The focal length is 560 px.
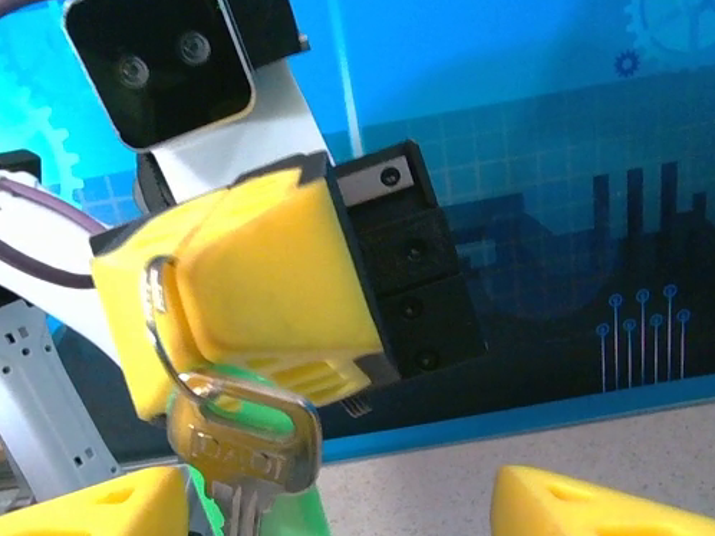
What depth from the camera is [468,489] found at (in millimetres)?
635

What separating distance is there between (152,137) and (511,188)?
1.993 feet

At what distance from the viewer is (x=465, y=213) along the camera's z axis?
71.4cm

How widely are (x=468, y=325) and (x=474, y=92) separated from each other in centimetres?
57.3

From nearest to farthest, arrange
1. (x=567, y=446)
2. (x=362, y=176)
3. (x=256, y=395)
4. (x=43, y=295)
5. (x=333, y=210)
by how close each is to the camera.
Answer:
(x=256, y=395), (x=333, y=210), (x=362, y=176), (x=43, y=295), (x=567, y=446)

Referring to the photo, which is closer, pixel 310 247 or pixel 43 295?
pixel 310 247

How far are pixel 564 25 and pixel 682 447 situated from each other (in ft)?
1.653

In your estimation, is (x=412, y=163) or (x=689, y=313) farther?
(x=689, y=313)

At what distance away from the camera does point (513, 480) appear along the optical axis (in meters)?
0.084

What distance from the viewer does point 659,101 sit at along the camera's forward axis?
0.695 metres

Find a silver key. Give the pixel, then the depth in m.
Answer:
(241, 470), 0.083 m

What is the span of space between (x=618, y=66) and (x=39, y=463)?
0.720 meters

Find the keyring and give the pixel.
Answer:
(157,321)

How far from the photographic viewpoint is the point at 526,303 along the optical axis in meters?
0.754

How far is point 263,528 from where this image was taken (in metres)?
0.087

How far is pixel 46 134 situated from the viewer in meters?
0.652

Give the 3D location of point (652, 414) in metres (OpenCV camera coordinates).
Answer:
(0.373, 0.186, 0.721)

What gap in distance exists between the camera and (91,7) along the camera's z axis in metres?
0.143

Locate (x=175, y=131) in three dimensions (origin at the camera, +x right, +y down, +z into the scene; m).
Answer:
(-0.052, -0.039, 0.159)

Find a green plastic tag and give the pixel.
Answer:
[295,532]
